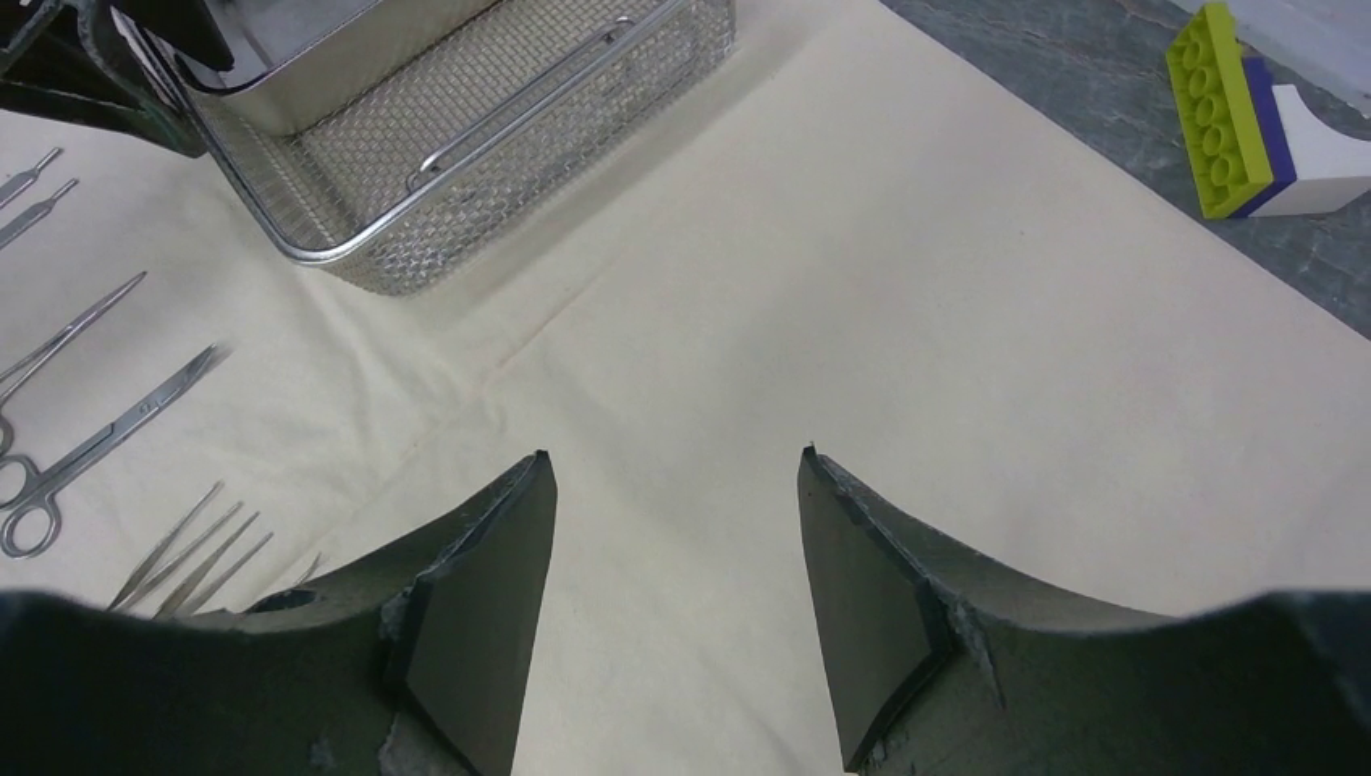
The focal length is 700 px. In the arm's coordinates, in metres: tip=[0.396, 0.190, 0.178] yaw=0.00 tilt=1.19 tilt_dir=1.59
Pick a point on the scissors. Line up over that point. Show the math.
Scissors: at (44, 484)
Spot straight below the gripper: (704, 541)
Offset right in the picture ~ -0.326 m
Offset up in the picture ~ 0.031 m
Picture right, in the arm's axes = (cos(yaw), sin(yaw)) = (cos(0.00), sin(0.00)) = (1.000, 0.000)
Picture up, in the arm's axes = (-sin(yaw), cos(yaw)) = (0.000, 1.000)
Move = offset right * picture right + offset up * picture up = -0.326 * (1.000, 0.000) + 0.031 * (0.000, 1.000) = (-0.326, 0.031) m
Goal = tip + move = (0.396, 0.190) + (-0.326, 0.031) = (0.070, 0.221) m
Length of the move = sqrt((-0.326)**2 + 0.031**2) = 0.327 m
Lined up to begin with (within 0.02 m)? 0.327 >= 0.02, so no
